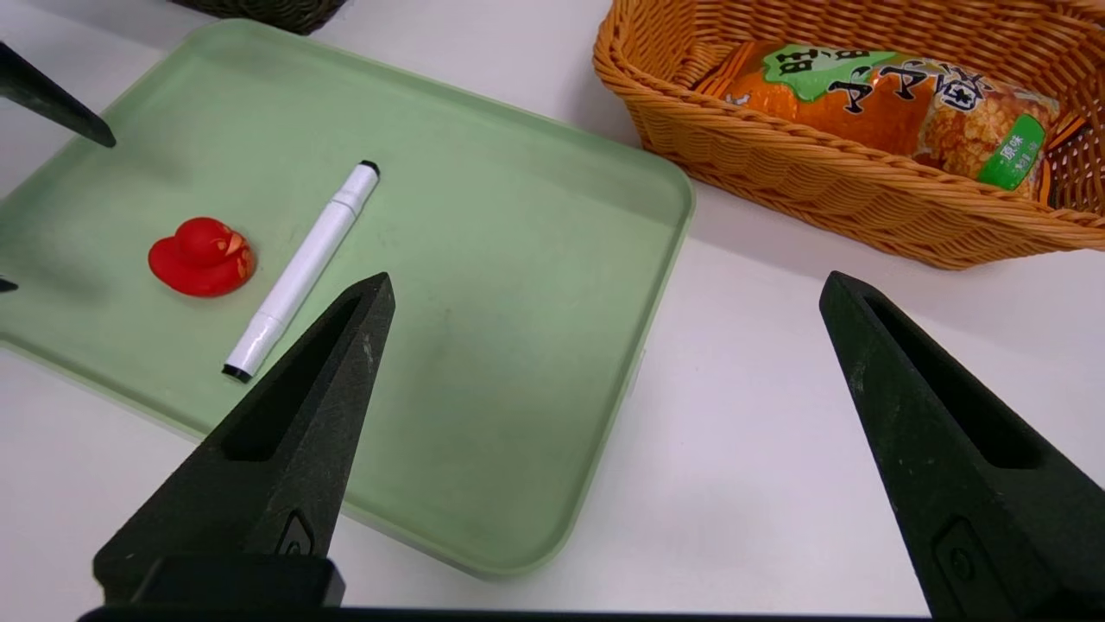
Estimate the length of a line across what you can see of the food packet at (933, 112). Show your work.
Real span ~ 20.1 cm
Edge pixels: (734, 49), (1044, 148)
Span in pixels = sqrt((1044 - 734)**2 + (148 - 49)**2) = 325 px
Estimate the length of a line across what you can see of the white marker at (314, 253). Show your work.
Real span ~ 14.9 cm
Edge pixels: (234, 376), (374, 163)
Span in pixels = sqrt((374 - 234)**2 + (376 - 163)**2) = 255 px
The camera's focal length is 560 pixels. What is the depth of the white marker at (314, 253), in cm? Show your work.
Distance = focal length * real span / span in pixels = 560 * 14.9 / 255 = 32.7 cm
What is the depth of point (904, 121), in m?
0.31
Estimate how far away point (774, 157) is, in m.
0.31
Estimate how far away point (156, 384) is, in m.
0.29
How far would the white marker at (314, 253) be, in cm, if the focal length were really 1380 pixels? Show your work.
Distance = focal length * real span / span in pixels = 1380 * 14.9 / 255 = 80.6 cm
